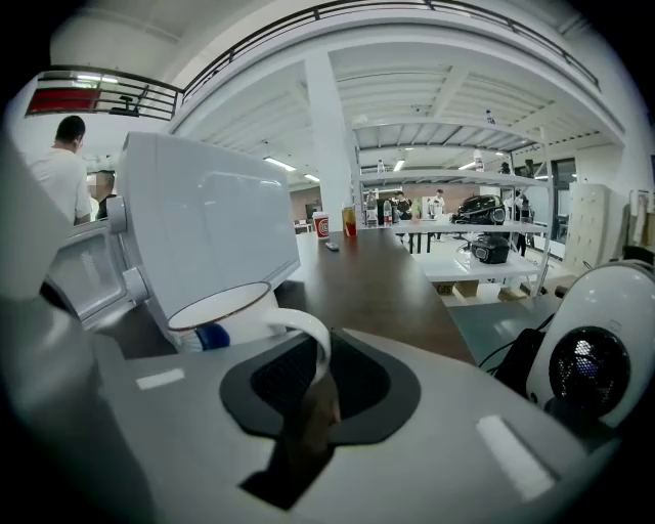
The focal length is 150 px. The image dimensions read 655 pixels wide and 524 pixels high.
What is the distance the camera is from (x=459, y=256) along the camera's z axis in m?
1.427

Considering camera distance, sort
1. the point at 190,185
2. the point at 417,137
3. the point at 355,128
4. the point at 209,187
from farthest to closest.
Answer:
the point at 417,137, the point at 355,128, the point at 209,187, the point at 190,185

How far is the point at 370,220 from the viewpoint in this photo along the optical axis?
1203 mm

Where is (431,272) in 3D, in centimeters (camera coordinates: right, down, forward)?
(89.5, 12.7, 119.3)

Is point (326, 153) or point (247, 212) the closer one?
point (247, 212)

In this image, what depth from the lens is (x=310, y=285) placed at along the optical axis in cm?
30.7

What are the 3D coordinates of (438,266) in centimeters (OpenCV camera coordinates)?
(104.2, 8.0, 128.0)

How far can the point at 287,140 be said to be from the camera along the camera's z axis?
9.151ft

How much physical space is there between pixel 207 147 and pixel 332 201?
3.322ft

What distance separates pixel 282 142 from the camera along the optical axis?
2.847m

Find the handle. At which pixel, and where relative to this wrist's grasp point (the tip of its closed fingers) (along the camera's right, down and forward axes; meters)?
(319, 334), offset (0.002, -0.002, -0.008)

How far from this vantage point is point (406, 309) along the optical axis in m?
0.196

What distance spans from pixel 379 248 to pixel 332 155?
0.865 meters

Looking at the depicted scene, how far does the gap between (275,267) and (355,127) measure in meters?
1.244

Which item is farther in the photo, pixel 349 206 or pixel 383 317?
pixel 349 206

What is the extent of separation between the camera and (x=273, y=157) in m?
3.510

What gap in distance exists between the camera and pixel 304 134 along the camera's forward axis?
2638 mm

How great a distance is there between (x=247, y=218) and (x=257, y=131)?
318.9 cm
